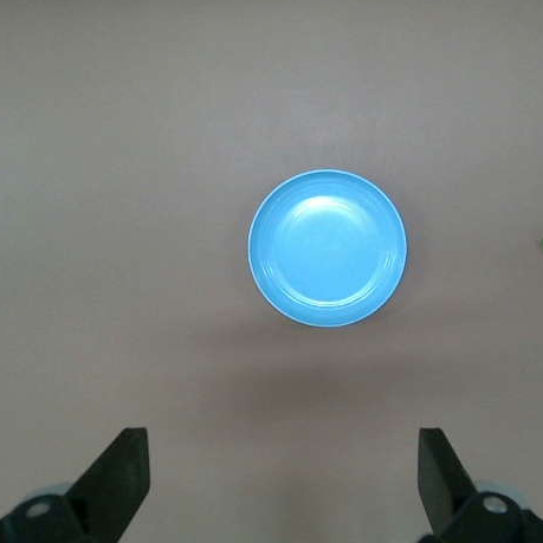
remaining end effector advance to the blue plate near (x=327, y=247)? Roughly is fine.
43 centimetres
What left-right shift would put the TCP in line with the blue plate near (x=327, y=247)? Roughly is fine.
right by 3 centimetres
Please tell me if, in the camera image, the end effector must shift up or down to be aimed at the blue plate near (x=327, y=247).
up
